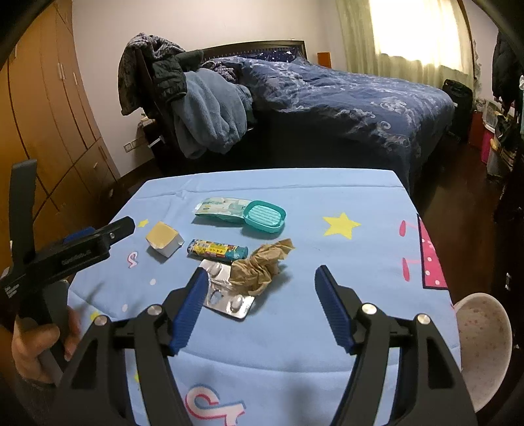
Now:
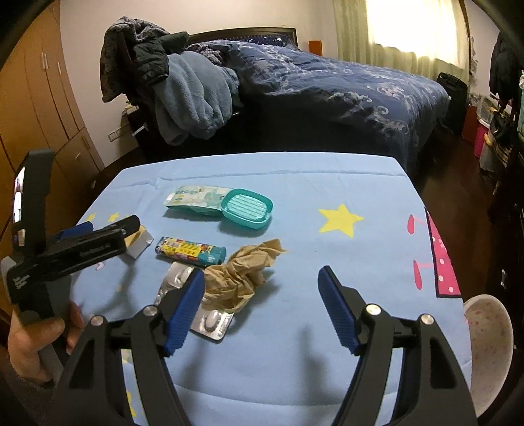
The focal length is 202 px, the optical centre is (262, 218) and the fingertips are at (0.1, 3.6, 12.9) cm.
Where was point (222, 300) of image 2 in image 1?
[245, 286]
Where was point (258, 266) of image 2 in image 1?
[274, 258]
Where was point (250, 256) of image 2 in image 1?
[268, 251]
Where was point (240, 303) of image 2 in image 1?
[261, 288]
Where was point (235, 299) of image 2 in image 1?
[257, 285]
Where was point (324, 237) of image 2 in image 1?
[327, 239]
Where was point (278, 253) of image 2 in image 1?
[290, 249]
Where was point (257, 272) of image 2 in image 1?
[274, 265]
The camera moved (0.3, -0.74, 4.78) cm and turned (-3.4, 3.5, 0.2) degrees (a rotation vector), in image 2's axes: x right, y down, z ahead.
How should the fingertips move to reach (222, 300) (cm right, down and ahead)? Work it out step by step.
In image 1: (245, 286)
Lens distortion: small
Corrected for the turn = (245, 286) rotated by (3.4, -3.5, -0.2) degrees = (233, 273)
Disparity in y = 273 − 300 = -27 px
Pixels from centre = 273 − 218 = 55 px
Depth = (focal length × move down − pixels from centre × move ahead) ÷ disparity = (202 × (-0.74) − 55 × 4.78) ÷ (-27) = (-149.48 − 262.9) ÷ (-27) = -412.38 ÷ (-27) = 15.3 cm
Right of the camera ≈ -3.3 cm
Down from the camera ≈ 6.7 cm
Offset = (right, down, depth) − fingertips = (-3.3, 6.7, 15.3) − (0.1, 3.6, 12.9) = (-3.4, 3.1, 2.4) cm
Would closing now pinch that exact spot? no
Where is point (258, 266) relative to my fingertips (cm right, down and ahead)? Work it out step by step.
In image 1: (274, 258)
Lens distortion: small
Corrected for the turn = (274, 258) rotated by (3.4, -3.5, -0.2) degrees = (262, 246)
Disparity in y = 246 − 266 = -20 px
Pixels from centre = 246 − 218 = 28 px
Depth = (focal length × move down − pixels from centre × move ahead) ÷ disparity = (202 × (-0.74) − 28 × 4.78) ÷ (-20) = (-149.48 − 133.84) ÷ (-20) = -283.32 ÷ (-20) = 14.2 cm
Right of the camera = (x − centre x) × depth ÷ focal length = (258 − 262) × 14.2 ÷ 202 = -0.3 cm
Down from the camera = (y − centre y) × depth ÷ focal length = (266 − 218) × 14.2 ÷ 202 = 3.4 cm
Offset = (right, down, depth) − fingertips = (-0.3, 3.4, 14.2) − (0.1, 3.6, 12.9) = (-0.4, -0.2, 1.3) cm
Would closing now pinch that exact spot? maybe
